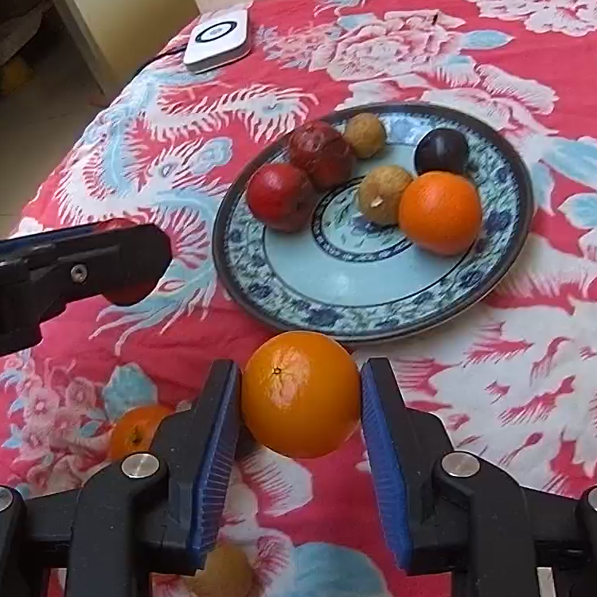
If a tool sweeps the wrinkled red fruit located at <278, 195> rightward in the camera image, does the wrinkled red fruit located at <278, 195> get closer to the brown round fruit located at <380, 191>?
yes

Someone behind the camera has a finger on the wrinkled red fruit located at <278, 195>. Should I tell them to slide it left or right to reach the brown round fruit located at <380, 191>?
right

